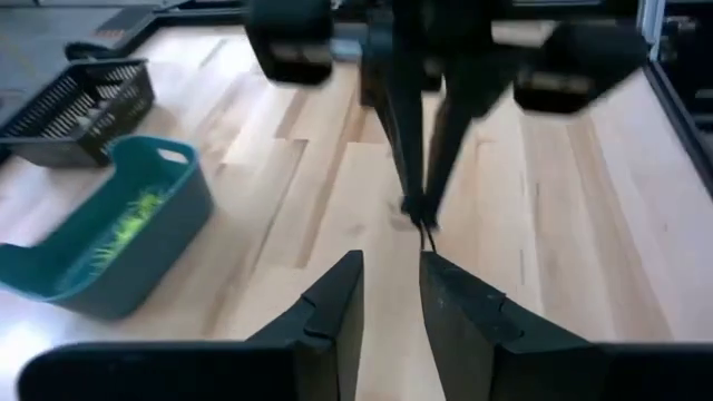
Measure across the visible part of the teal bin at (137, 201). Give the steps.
Actual size ≈ 15.4 cm
Edges: (41, 300), (198, 159)
Apparent size = sqrt((198 - 41)^2 + (300 - 159)^2) = 211 px
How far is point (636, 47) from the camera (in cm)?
16.1
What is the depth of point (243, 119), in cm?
42.9
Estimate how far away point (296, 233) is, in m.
0.32
